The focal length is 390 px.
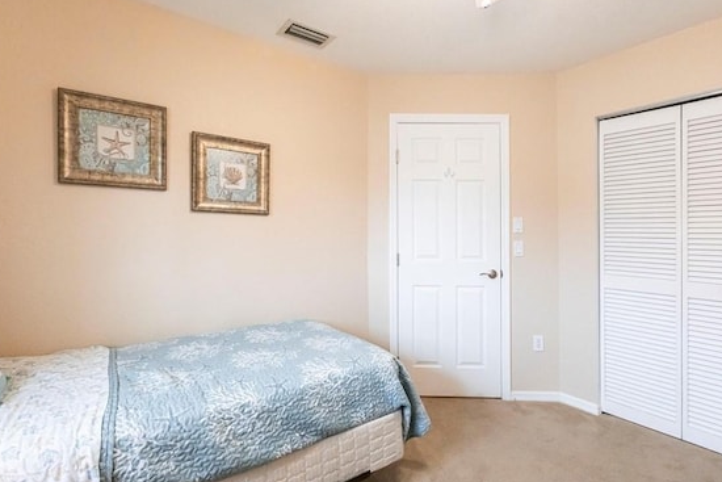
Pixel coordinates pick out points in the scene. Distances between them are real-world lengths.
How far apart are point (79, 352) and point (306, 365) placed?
987 mm

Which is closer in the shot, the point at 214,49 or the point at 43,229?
the point at 43,229

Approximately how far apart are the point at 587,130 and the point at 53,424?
122 inches

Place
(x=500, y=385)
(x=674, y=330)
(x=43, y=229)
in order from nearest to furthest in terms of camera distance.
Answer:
(x=43, y=229)
(x=674, y=330)
(x=500, y=385)

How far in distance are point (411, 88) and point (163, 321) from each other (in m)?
2.23

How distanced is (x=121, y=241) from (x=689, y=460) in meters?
3.13

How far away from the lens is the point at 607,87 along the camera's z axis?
97.7 inches

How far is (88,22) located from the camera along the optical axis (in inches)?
74.7

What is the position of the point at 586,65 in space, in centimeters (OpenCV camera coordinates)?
(155, -121, 259)

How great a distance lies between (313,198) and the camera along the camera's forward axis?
104 inches

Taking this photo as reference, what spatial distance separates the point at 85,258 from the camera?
1876 millimetres

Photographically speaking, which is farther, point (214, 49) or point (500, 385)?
point (500, 385)

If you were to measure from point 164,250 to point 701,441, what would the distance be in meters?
3.14

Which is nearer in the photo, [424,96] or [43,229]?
[43,229]

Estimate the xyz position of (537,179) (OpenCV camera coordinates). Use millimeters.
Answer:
(1296, -451, 2776)

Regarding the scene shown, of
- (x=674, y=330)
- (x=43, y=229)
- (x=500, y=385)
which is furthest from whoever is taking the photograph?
(x=500, y=385)

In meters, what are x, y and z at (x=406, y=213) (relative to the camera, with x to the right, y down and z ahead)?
(0.34, -0.20, 2.87)

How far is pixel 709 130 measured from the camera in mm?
2064

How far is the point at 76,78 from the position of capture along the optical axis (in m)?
1.86

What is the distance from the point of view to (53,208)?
180cm

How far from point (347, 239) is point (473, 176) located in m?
1.03

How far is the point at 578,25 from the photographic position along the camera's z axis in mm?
2115

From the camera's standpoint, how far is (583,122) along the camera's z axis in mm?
2625
